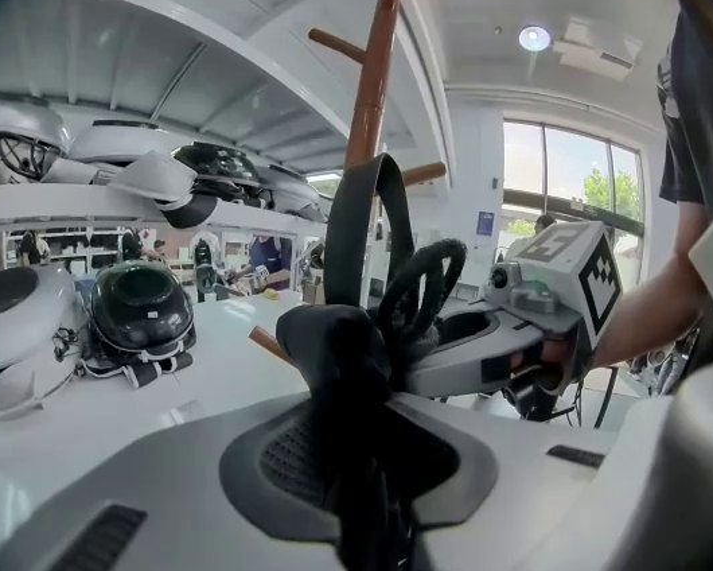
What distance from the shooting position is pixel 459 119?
12.052ft

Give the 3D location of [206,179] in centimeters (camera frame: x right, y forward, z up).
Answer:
(-41.6, 45.8, 29.8)

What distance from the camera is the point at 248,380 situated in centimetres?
48.1

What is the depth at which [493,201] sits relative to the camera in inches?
147.47

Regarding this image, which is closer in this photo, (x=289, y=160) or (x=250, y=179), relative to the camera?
(x=250, y=179)

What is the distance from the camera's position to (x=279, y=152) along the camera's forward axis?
1078mm

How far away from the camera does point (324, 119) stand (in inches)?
26.00

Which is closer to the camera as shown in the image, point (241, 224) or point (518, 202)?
point (241, 224)

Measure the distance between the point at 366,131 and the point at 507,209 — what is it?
525.2 centimetres

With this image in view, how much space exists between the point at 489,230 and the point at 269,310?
14.848 ft

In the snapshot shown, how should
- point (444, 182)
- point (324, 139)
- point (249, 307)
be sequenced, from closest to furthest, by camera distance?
point (324, 139) < point (249, 307) < point (444, 182)

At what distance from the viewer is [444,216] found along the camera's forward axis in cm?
414.8

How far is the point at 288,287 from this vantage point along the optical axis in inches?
62.32

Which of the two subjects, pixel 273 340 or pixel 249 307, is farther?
pixel 249 307

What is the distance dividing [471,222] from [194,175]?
15.520ft

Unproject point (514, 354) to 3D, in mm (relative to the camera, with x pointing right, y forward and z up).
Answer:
(96, 102, -42)

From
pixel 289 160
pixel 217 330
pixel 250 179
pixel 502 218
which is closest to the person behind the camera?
pixel 250 179

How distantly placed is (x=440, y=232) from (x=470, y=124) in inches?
106.04

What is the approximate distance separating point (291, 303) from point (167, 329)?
76.9cm

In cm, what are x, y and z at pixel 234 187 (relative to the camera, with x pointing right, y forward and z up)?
(-35.1, 51.0, 28.5)

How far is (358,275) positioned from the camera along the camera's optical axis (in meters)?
0.104

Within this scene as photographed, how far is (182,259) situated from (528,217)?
7.820m

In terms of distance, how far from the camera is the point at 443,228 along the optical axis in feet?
13.732
